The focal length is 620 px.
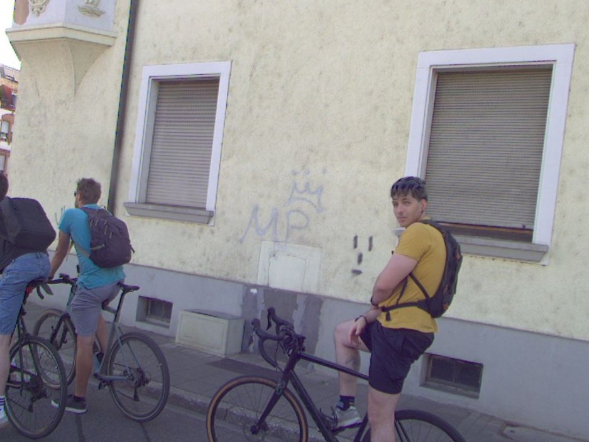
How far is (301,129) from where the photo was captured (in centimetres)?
760

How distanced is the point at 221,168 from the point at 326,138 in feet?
4.91

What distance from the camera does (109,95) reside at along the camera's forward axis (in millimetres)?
9136

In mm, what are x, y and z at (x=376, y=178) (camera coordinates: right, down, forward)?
(912, -459, 7126)

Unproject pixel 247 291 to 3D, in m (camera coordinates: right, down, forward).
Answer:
(-0.59, 0.84, 7.67)

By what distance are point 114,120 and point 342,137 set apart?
3.69 meters

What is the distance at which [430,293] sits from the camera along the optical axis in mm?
3530

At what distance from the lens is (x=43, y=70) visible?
31.7 ft

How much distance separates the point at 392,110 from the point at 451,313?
153 inches

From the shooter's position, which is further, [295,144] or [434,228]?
[295,144]

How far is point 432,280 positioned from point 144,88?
6.38 metres

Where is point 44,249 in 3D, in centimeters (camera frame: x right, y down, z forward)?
(-178, 20, 429)

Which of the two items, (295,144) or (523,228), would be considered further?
(295,144)

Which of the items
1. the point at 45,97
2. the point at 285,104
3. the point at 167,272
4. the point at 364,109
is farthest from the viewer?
the point at 45,97

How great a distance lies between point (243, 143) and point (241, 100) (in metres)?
0.53

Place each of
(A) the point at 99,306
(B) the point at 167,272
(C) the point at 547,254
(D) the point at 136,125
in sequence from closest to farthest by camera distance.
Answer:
(A) the point at 99,306, (C) the point at 547,254, (B) the point at 167,272, (D) the point at 136,125

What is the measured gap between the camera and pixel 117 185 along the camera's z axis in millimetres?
8816

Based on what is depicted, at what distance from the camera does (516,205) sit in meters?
6.59

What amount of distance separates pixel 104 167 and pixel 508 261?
5.77 metres

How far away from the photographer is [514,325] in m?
6.36

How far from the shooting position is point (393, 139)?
278 inches

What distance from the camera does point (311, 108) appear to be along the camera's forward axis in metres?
7.56
